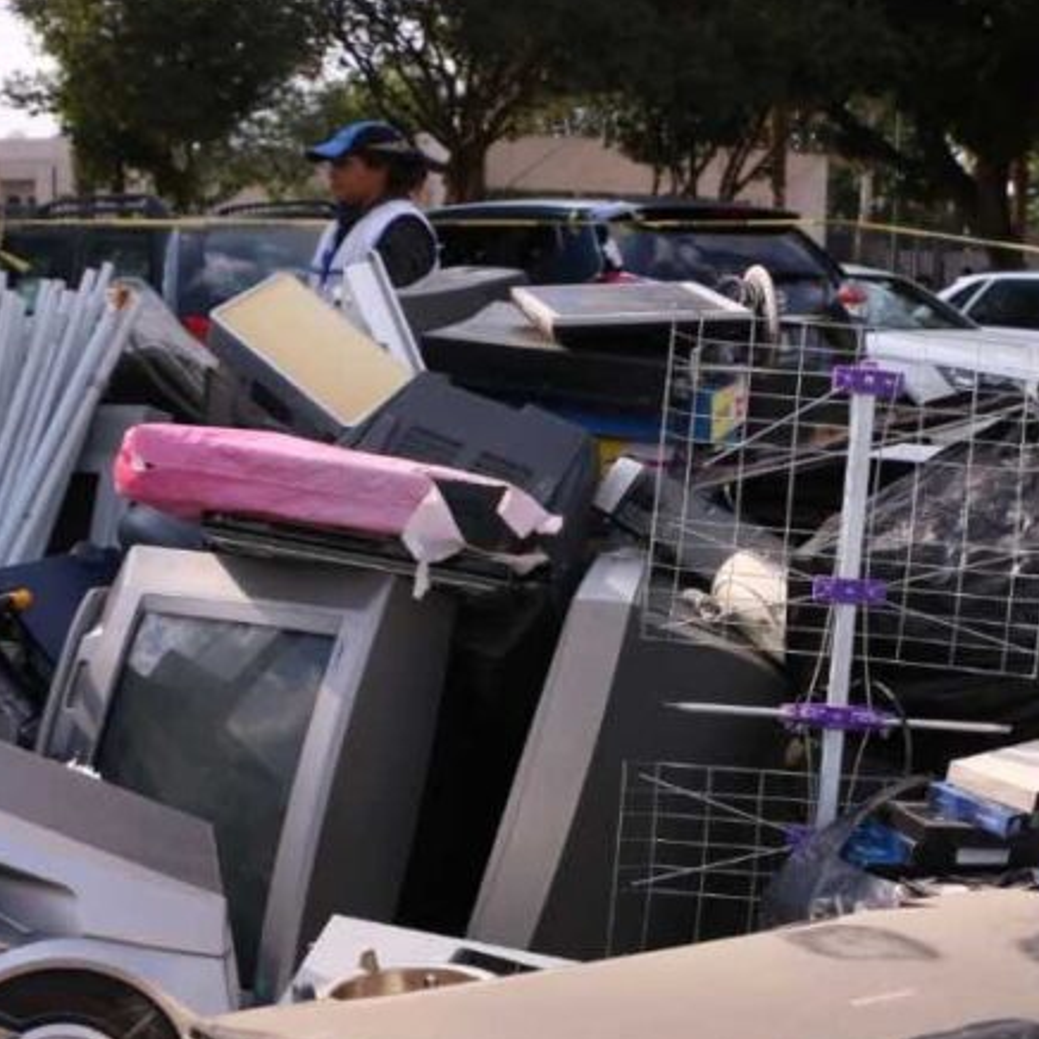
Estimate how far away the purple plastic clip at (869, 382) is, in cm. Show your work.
Edge pixels: (832, 380), (906, 392)
Actual size ~ 12.6 cm
Size in pixels = sqrt((906 - 832)**2 + (392 - 380)**2) = 75 px
Focal length ~ 2040 px
Depth = focal length * actual size / size in pixels = 2040 * 12.6 / 75 = 342.7 cm
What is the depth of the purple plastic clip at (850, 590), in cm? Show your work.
Edge pixels: (812, 590), (887, 592)
Actual size ~ 12.7 cm
Size in pixels = sqrt((887 - 812)**2 + (592 - 590)**2) = 75 px
Depth = focal length * actual size / size in pixels = 2040 * 12.7 / 75 = 345.4 cm
